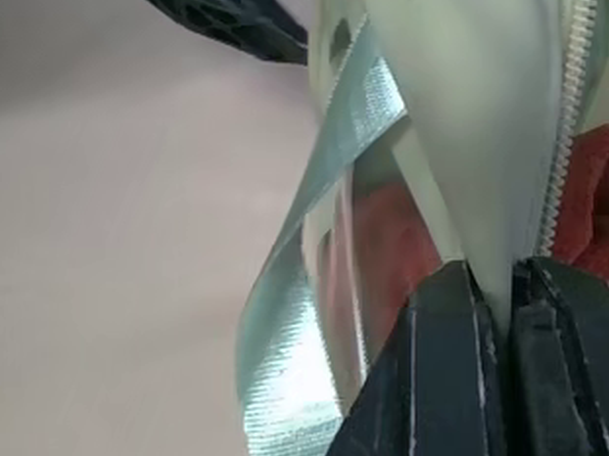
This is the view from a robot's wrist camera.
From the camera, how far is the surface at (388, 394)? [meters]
Roughly 0.068 meters.
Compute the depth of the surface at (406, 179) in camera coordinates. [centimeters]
10.8 centimeters.
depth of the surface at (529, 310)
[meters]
The depth is 0.076 meters.
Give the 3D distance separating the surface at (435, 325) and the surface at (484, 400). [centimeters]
My estimate is 1.0 centimeters.
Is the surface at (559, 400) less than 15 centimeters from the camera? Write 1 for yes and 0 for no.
1
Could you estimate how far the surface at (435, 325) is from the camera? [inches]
Roughly 2.9 inches from the viewpoint.
